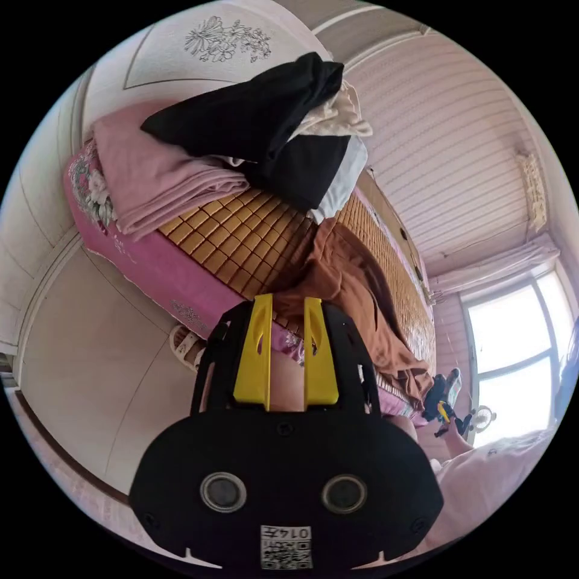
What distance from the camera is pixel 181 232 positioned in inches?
8.39

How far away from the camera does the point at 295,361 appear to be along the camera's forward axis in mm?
290

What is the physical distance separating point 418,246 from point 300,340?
232.6 cm

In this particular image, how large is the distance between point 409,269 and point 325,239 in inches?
41.91

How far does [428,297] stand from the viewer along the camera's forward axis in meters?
1.26

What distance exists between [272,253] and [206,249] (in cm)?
12.0

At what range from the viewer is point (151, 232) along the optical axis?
187 millimetres

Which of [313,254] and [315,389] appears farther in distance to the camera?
[313,254]

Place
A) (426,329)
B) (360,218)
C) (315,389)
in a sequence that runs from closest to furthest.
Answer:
(315,389) < (360,218) < (426,329)

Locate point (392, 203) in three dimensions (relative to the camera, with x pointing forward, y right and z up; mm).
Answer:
(1558, 1151, 1034)

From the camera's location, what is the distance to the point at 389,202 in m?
1.55

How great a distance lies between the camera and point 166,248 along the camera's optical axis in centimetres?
20.2

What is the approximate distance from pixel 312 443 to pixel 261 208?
1.216 ft

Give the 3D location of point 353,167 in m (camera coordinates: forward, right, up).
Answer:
(0.298, 0.139, 0.280)

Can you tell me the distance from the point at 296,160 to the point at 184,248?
22.8 centimetres

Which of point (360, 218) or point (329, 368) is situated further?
point (360, 218)

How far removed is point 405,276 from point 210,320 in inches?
43.34

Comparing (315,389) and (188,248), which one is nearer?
(315,389)

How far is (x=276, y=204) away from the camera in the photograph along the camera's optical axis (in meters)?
0.36

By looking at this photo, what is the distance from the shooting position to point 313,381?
6.7 centimetres

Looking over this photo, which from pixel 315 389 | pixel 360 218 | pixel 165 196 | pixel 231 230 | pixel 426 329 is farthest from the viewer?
pixel 426 329

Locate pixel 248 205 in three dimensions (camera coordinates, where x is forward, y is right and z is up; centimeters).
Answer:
(30.6, -8.6, 17.9)

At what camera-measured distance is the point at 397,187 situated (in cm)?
141.1
